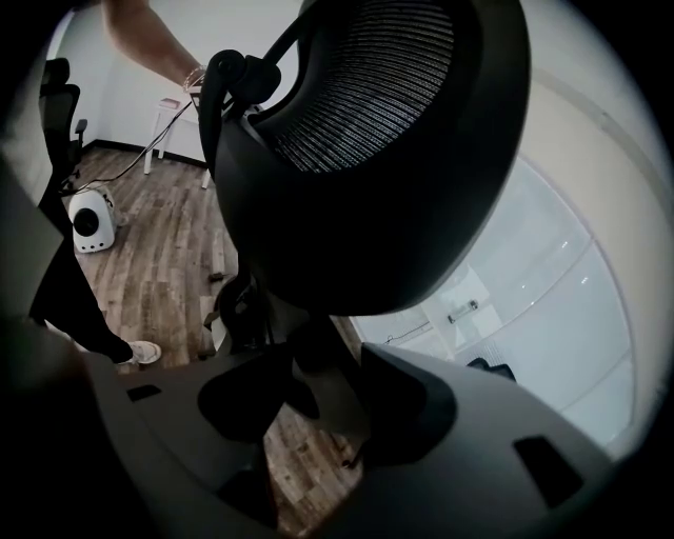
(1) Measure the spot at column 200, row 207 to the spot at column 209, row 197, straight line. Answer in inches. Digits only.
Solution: 10.6
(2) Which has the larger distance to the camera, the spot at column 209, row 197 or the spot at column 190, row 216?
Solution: spot at column 209, row 197
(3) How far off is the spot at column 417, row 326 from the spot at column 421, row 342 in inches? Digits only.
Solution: 5.2
